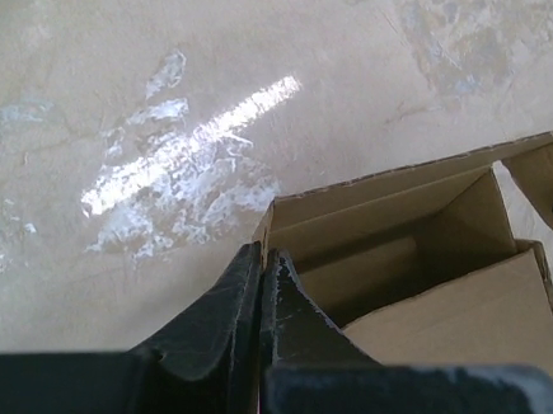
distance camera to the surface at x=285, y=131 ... 29 cm
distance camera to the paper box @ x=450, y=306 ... 18 cm
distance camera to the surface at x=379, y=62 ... 31 cm
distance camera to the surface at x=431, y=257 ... 26 cm
